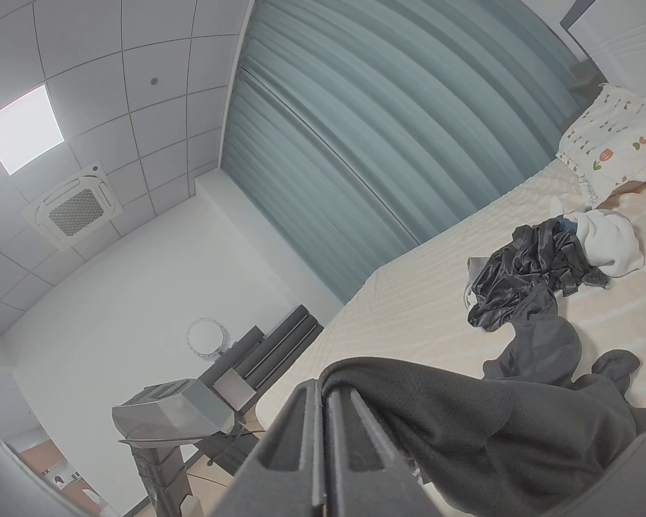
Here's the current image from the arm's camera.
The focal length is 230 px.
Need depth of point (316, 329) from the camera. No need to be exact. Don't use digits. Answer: ten feet
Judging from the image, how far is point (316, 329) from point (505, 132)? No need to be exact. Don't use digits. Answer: nine feet
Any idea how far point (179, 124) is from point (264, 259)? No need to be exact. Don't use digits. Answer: six feet
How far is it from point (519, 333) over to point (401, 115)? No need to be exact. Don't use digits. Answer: five feet
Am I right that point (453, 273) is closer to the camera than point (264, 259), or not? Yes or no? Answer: yes
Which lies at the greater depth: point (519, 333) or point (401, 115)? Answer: point (401, 115)
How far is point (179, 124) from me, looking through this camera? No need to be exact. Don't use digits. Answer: seven feet
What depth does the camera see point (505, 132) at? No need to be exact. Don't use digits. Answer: four feet
